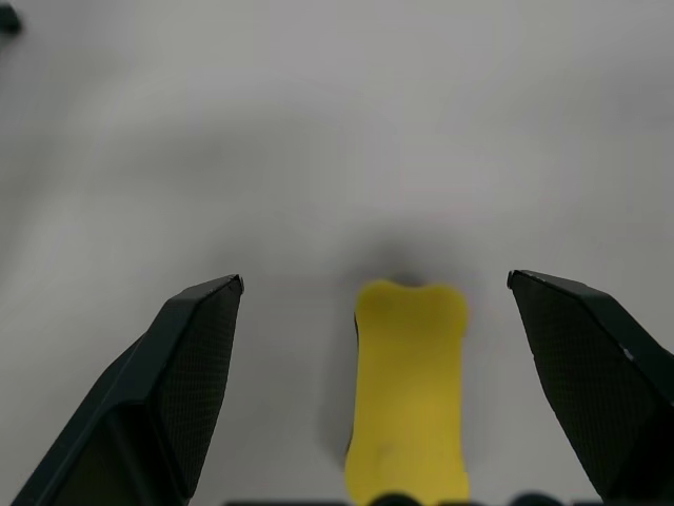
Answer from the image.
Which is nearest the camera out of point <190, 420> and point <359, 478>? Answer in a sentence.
Between point <190, 420> and point <359, 478>, the lens is nearest to point <190, 420>.
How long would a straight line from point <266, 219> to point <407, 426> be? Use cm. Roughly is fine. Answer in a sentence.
A string stretched from point <266, 219> to point <407, 426> would measure 9 cm.
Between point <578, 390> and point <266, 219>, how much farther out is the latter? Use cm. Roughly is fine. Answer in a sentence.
Subtracting the depth of point <578, 390> from that of point <266, 219> gives 9 cm.
